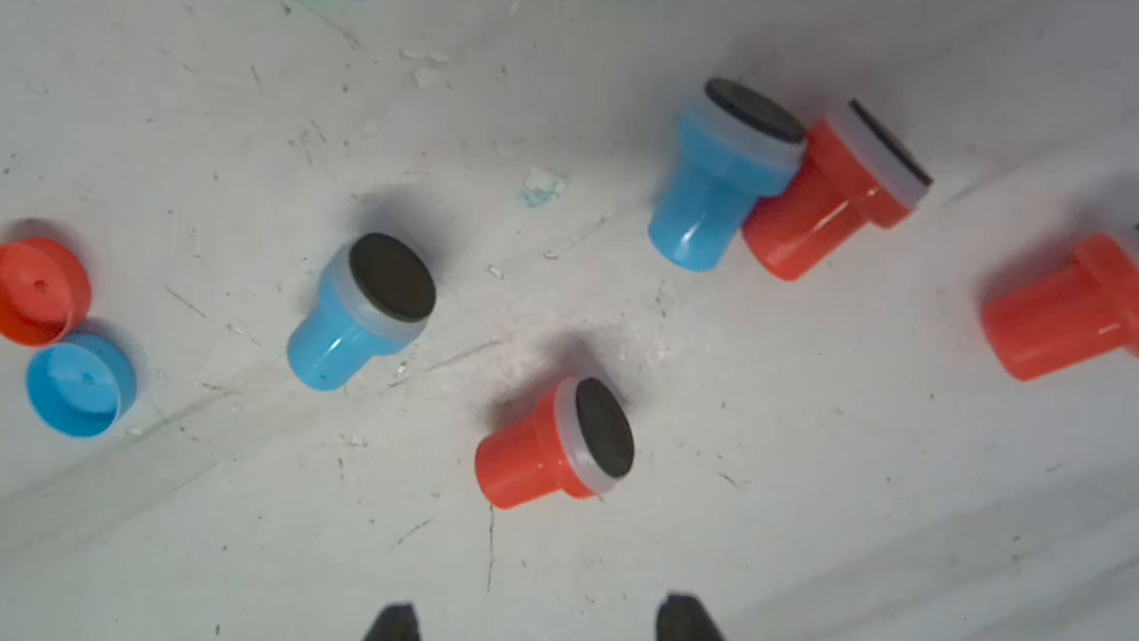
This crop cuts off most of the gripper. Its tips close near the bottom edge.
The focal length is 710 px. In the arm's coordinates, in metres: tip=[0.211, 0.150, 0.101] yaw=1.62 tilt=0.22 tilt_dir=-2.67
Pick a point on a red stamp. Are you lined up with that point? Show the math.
Red stamp: at (551, 445)
Where the gripper would land: (571, 365)
Gap right in the picture ≈ -0.004 m
Gap up in the picture ≈ -0.013 m
Picture right, in the arm's axes = (cos(yaw), sin(yaw)) = (cos(1.62), sin(1.62)) = (-0.049, 0.999)
Picture up, in the arm's axes = (-sin(yaw), cos(yaw)) = (-0.999, -0.049)
Move = gap right × picture right + gap up × picture up = -0.004 × (-0.049, 0.999) + (-0.013) × (-0.999, -0.049) = (0.013, -0.003) m
Goal = tip + move = (0.211, 0.150) + (0.013, -0.003) = (0.224, 0.147) m
Length of the move = √(0.013² + (-0.003)²) = 0.013 m
Lined up (within 0.02 m)? 0.013 < 0.02, so yes
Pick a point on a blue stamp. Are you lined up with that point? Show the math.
Blue stamp: at (358, 313)
Where the gripper would land: (571, 365)
Gap right in the picture ≈ -0.047 m
Gap up in the picture ≈ 0.017 m
Picture right, in the arm's axes = (cos(yaw), sin(yaw)) = (cos(1.62), sin(1.62)) = (-0.049, 0.999)
Picture up, in the arm's axes = (-sin(yaw), cos(yaw)) = (-0.999, -0.049)
Move = gap right × picture right + gap up × picture up = -0.047 × (-0.049, 0.999) + 0.017 × (-0.999, -0.049) = (-0.015, -0.048) m
Goal = tip + move = (0.211, 0.150) + (-0.015, -0.048) = (0.196, 0.102) m
Length of the move = √((-0.015)² + (-0.048)²) = 0.050 m
Lined up (within 0.02 m)? 0.050 ≥ 0.02, so no
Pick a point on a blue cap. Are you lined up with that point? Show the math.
Blue cap: at (80, 383)
Where the gripper would land: (571, 365)
Gap right in the picture ≈ -0.135 m
Gap up in the picture ≈ -0.015 m
Picture right, in the arm's axes = (cos(yaw), sin(yaw)) = (cos(1.62), sin(1.62)) = (-0.049, 0.999)
Picture up, in the arm's axes = (-sin(yaw), cos(yaw)) = (-0.999, -0.049)
Move = gap right × picture right + gap up × picture up = -0.135 × (-0.049, 0.999) + (-0.015) × (-0.999, -0.049) = (0.022, -0.134) m
Goal = tip + move = (0.211, 0.150) + (0.022, -0.134) = (0.233, 0.016) m
Length of the move = √(0.022² + (-0.134)²) = 0.136 m
Lined up (within 0.02 m)? 0.136 ≥ 0.02, so no
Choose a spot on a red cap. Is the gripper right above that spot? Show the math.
Red cap: at (32, 292)
Where the gripper would land: (571, 365)
Gap right in the picture ≈ -0.146 m
Gap up in the picture ≈ 0.009 m
Picture right, in the arm's axes = (cos(yaw), sin(yaw)) = (cos(1.62), sin(1.62)) = (-0.049, 0.999)
Picture up, in the arm's axes = (-sin(yaw), cos(yaw)) = (-0.999, -0.049)
Move = gap right × picture right + gap up × picture up = -0.146 × (-0.049, 0.999) + 0.009 × (-0.999, -0.049) = (-0.002, -0.146) m
Goal = tip + move = (0.211, 0.150) + (-0.002, -0.146) = (0.209, 0.004) m
Length of the move = √((-0.002)² + (-0.146)²) = 0.146 m
Lined up (within 0.02 m)? 0.146 ≥ 0.02, so no
